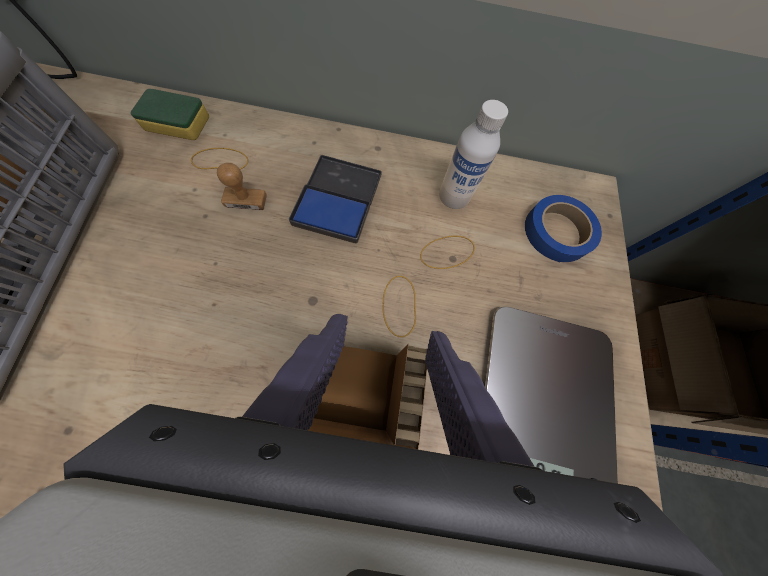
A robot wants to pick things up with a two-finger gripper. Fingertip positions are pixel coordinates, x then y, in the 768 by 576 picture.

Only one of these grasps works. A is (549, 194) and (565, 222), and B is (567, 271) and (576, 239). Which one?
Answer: A

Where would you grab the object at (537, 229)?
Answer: [[570, 241], [590, 259]]

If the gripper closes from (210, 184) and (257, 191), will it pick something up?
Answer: Yes

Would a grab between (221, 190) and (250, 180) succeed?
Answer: Yes

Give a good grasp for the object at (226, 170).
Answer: [[216, 179], [257, 183]]

